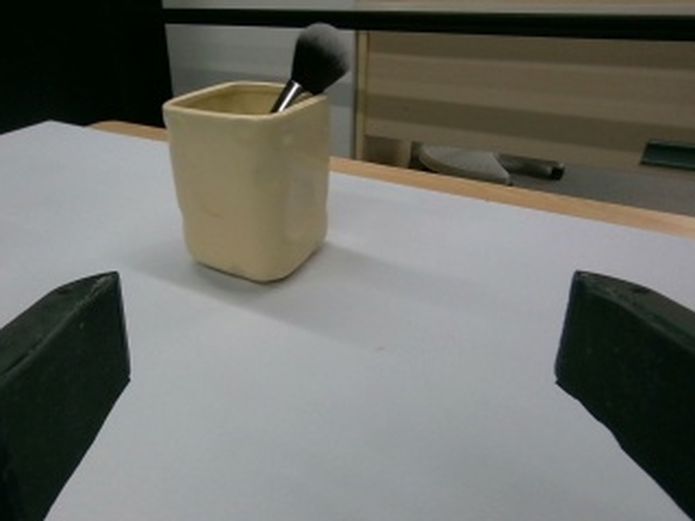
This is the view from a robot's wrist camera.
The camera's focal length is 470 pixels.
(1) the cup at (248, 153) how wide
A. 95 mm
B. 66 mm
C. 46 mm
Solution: A
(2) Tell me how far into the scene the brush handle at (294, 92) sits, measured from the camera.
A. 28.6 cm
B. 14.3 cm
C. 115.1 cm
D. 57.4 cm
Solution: A
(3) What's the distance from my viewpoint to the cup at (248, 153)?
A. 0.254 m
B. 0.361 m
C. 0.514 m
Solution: A
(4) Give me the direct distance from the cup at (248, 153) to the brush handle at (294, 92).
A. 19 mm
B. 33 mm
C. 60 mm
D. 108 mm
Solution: C
